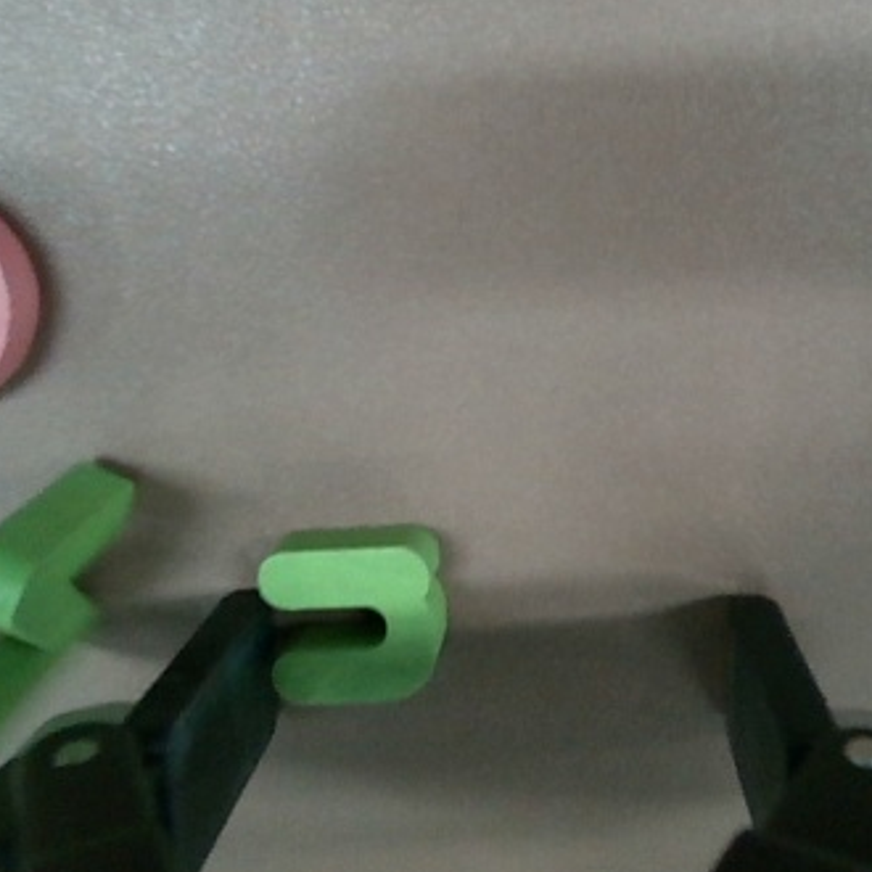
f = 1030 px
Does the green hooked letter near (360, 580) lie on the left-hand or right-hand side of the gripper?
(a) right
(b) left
b
